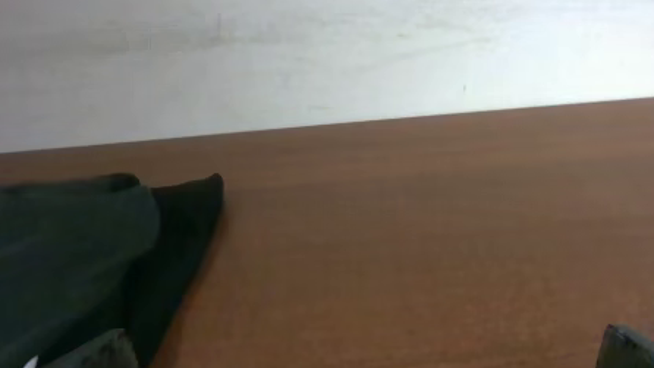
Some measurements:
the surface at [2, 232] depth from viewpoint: 12.9 inches
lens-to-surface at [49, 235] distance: 13.0 inches
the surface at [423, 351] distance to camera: 11.7 inches
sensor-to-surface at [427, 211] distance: 16.9 inches
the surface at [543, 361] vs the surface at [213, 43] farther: the surface at [213, 43]
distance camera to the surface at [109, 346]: 3.6 inches
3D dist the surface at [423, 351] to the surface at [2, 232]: 11.1 inches
